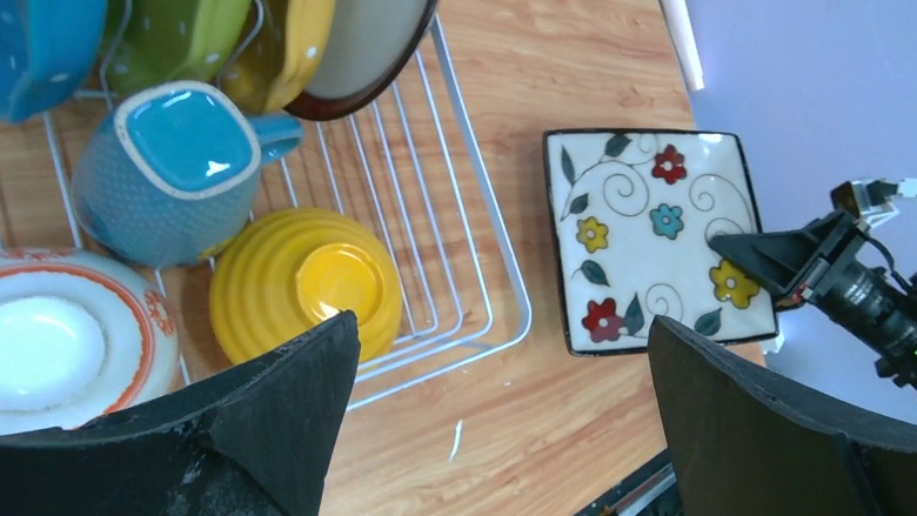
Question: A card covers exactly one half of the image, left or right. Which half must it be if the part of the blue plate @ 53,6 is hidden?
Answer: Left.

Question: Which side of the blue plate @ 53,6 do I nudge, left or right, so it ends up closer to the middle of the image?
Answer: Left.

